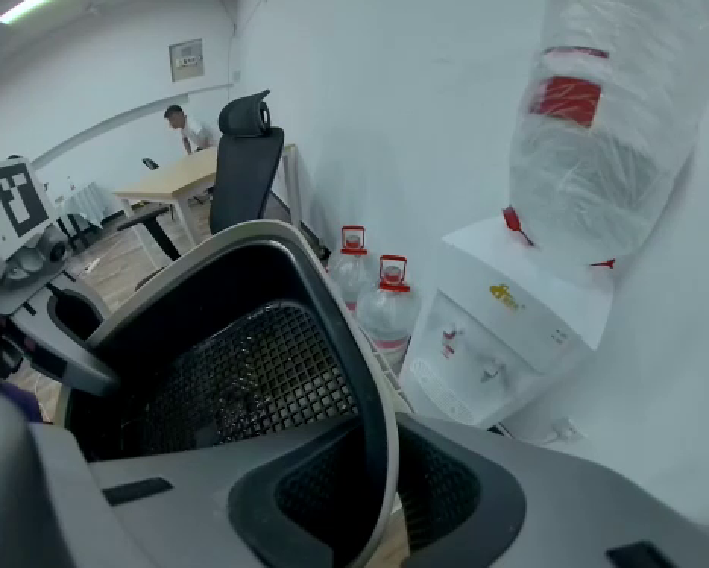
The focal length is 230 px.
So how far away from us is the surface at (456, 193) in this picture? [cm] 62.2 cm.
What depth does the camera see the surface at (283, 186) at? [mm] 2144 mm.
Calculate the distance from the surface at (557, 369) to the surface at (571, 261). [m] 0.163 m.
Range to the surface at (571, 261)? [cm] 25.0 cm.
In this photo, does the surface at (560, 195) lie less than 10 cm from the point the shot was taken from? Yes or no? No.
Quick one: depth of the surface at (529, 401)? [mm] 305 mm.
